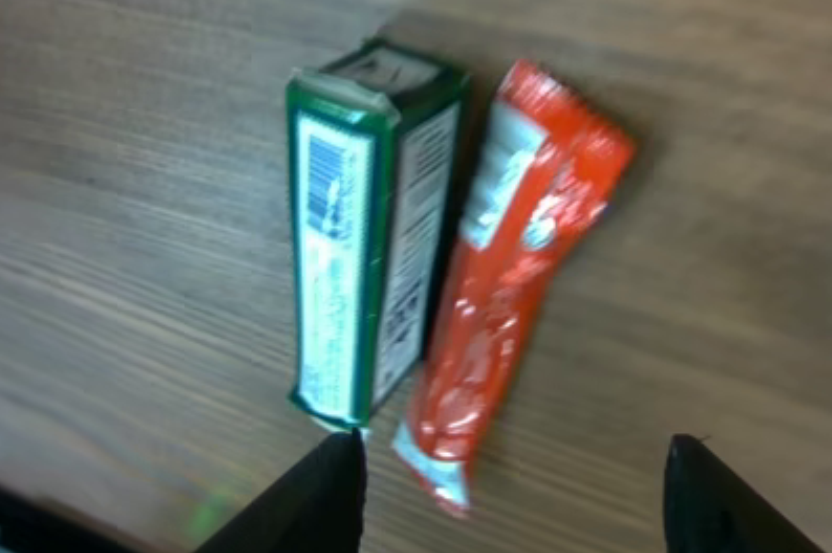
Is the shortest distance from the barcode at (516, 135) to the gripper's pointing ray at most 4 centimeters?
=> yes
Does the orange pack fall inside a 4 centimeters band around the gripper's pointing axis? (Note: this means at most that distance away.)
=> yes
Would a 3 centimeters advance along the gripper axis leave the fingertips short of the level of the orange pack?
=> yes
